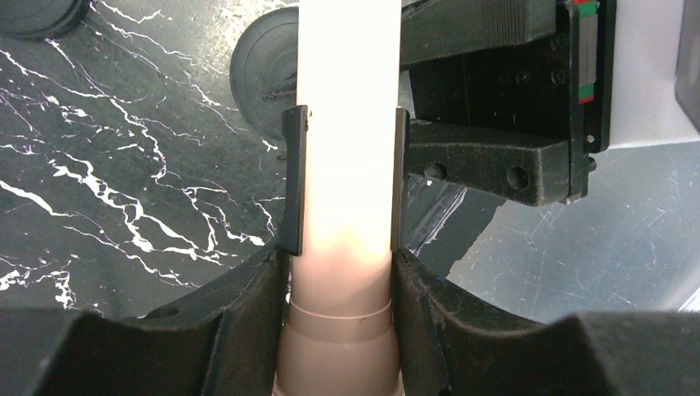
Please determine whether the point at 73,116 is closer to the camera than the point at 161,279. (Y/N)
Y

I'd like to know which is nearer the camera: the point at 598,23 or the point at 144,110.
The point at 598,23

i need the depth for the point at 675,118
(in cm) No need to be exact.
10 centimetres

